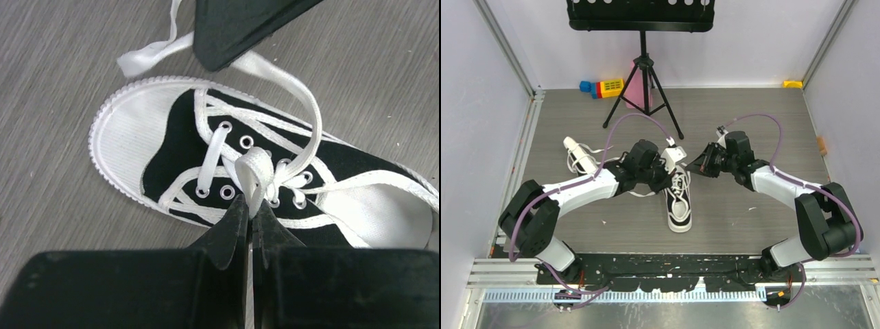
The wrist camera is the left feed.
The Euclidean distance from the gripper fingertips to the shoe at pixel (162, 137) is 7.4cm.
